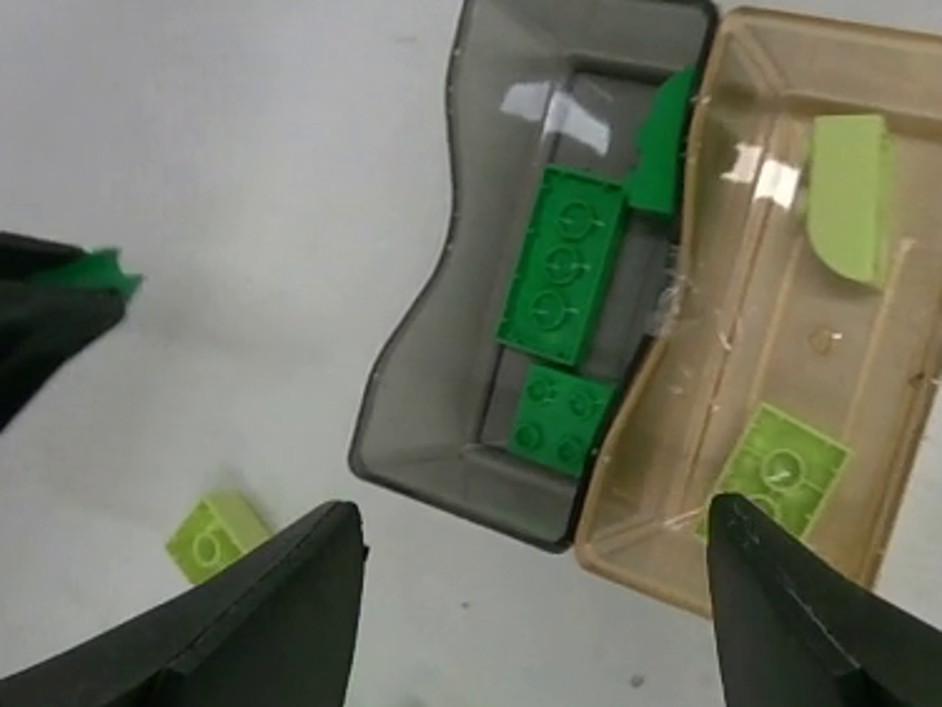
Q: Is 'go right' good advice for getting the gripper to the small lime square brick at pixel column 221, row 527, judging by the camera view?
(A) yes
(B) no
A: B
Q: Suppose the image were accidentally flipped left-to-right. On which side of centre would the small lime square brick at pixel column 221, row 527 then be, right or left?
(A) right
(B) left
A: A
